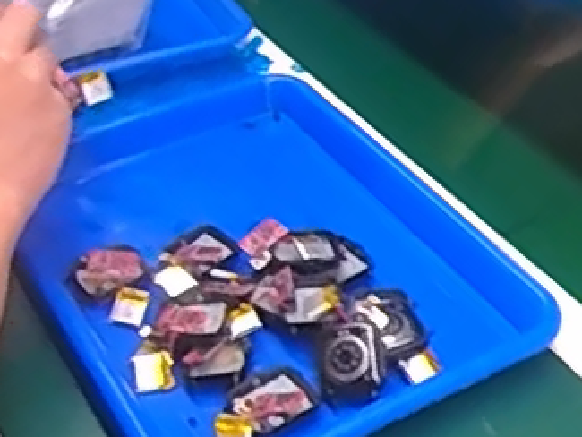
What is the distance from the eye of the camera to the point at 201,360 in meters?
0.55

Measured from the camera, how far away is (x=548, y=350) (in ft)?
1.78

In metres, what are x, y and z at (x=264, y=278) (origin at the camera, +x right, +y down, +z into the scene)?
(-0.016, 0.035, 0.588)

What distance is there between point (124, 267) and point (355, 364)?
0.16 m

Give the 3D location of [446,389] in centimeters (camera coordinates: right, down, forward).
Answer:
(8.2, 9.0, 52.0)

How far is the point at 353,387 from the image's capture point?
1.747ft

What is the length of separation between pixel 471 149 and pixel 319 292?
99.2 centimetres

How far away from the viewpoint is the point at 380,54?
6.818ft

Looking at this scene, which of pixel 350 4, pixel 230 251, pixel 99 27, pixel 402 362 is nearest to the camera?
pixel 402 362

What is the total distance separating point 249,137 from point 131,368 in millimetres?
258

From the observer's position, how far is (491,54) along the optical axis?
2.12m

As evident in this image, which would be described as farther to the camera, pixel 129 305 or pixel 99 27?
pixel 99 27

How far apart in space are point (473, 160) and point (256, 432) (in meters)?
1.08

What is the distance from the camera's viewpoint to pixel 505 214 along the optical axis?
156.4cm

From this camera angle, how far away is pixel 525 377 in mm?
534

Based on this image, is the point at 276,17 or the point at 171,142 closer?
the point at 171,142

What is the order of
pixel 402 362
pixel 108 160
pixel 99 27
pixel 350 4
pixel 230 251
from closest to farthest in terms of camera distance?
pixel 402 362 → pixel 230 251 → pixel 108 160 → pixel 99 27 → pixel 350 4

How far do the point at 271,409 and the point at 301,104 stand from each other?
0.29 metres

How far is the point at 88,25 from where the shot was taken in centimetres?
79.4

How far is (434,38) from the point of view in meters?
2.07

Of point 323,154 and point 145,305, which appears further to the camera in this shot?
point 323,154

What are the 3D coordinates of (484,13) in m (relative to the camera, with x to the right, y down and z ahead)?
(0.393, -0.415, 2.032)

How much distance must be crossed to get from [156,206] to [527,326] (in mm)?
298
